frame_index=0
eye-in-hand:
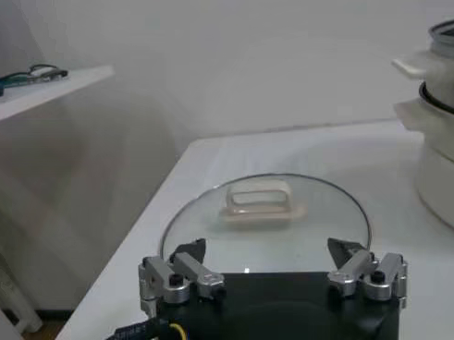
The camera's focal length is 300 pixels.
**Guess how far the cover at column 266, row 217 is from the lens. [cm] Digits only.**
41

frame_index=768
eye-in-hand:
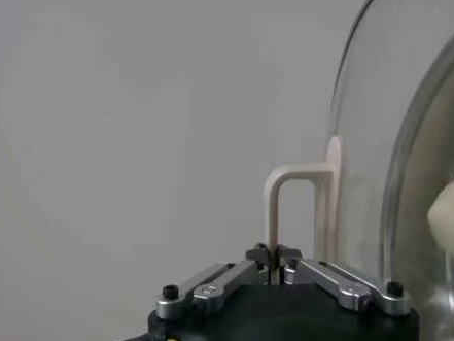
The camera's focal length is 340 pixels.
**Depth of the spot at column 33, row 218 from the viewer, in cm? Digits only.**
61

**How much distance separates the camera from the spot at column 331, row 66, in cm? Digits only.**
55

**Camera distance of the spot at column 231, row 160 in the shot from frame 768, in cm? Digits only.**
57

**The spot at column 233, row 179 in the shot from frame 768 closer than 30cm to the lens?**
No

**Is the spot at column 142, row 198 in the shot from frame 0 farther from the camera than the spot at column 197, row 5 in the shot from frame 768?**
Yes

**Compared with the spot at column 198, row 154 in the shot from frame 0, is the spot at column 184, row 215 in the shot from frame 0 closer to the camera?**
Yes

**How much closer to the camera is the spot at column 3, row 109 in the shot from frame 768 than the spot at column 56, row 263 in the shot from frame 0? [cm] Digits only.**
52

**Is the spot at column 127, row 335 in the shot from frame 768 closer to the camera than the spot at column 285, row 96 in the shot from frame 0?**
Yes

